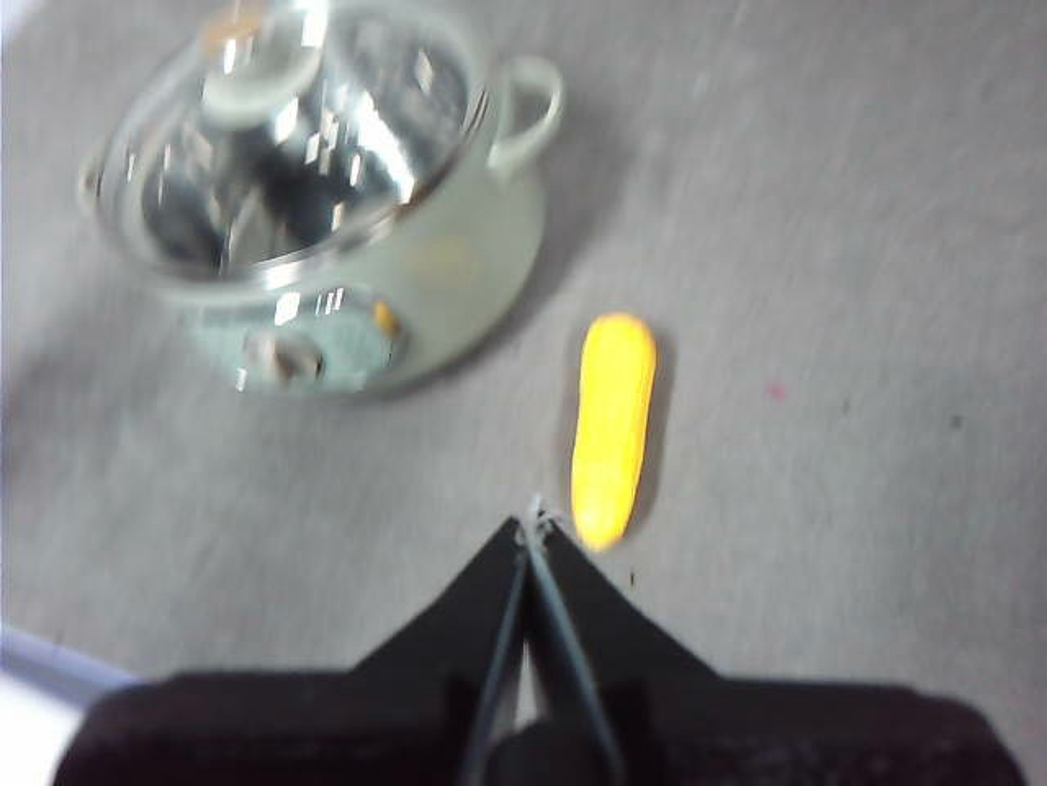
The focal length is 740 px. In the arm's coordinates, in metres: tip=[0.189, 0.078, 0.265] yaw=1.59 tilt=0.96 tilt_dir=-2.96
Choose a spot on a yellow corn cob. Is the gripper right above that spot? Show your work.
Yellow corn cob: at (619, 352)
Where the gripper would land: (654, 736)
Gap right in the image ≈ 0.000 m
Gap up in the image ≈ 0.188 m
Image right, in the arm's axes = (cos(yaw), sin(yaw)) = (cos(1.59), sin(1.59)) = (-0.019, 1.000)
Image up, in the arm's axes = (-sin(yaw), cos(yaw)) = (-1.000, -0.019)
Move = gap right × image right + gap up × image up = 0.000 × (-0.019, 1.000) + 0.188 × (-1.000, -0.019) = (-0.188, -0.004) m
Goal = tip + move = (0.189, 0.078) + (-0.188, -0.004) = (0.001, 0.074) m
Length of the move = √((-0.188)² + (-0.004)²) = 0.188 m
Lined up (within 0.02 m)? 0.188 ≥ 0.02, so no
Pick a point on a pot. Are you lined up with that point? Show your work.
Pot: at (318, 184)
Where the gripper would land: (654, 736)
Gap right in the image ≈ -0.189 m
Gap up in the image ≈ 0.329 m
Image right, in the arm's axes = (cos(yaw), sin(yaw)) = (cos(1.59), sin(1.59)) = (-0.019, 1.000)
Image up, in the arm's axes = (-sin(yaw), cos(yaw)) = (-1.000, -0.019)
Move = gap right × image right + gap up × image up = -0.189 × (-0.019, 1.000) + 0.329 × (-1.000, -0.019) = (-0.325, -0.195) m
Goal = tip + move = (0.189, 0.078) + (-0.325, -0.195) = (-0.136, -0.117) m
Length of the move = √((-0.325)² + (-0.195)²) = 0.379 m
Lined up (within 0.02 m)? 0.379 ≥ 0.02, so no
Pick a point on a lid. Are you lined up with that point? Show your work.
Lid: at (362, 135)
Where the gripper would land: (654, 736)
Gap right in the image ≈ -0.150 m
Gap up in the image ≈ 0.343 m
Image right, in the arm's axes = (cos(yaw), sin(yaw)) = (cos(1.59), sin(1.59)) = (-0.019, 1.000)
Image up, in the arm's axes = (-sin(yaw), cos(yaw)) = (-1.000, -0.019)
Move = gap right × image right + gap up × image up = -0.150 × (-0.019, 1.000) + 0.343 × (-1.000, -0.019) = (-0.340, -0.157) m
Goal = tip + move = (0.189, 0.078) + (-0.340, -0.157) = (-0.151, -0.079) m
Length of the move = √((-0.340)² + (-0.157)²) = 0.374 m
Lined up (within 0.02 m)? 0.374 ≥ 0.02, so no
